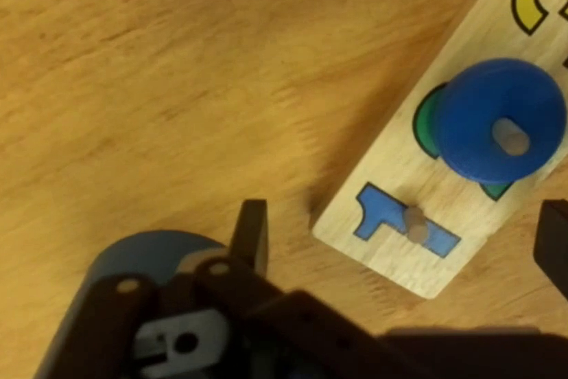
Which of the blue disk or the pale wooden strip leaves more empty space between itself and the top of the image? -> The pale wooden strip
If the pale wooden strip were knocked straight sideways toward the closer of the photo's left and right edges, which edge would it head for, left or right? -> Right
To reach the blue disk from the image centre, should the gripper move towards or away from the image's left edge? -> Away from
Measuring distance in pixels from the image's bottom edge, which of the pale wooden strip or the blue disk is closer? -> The pale wooden strip
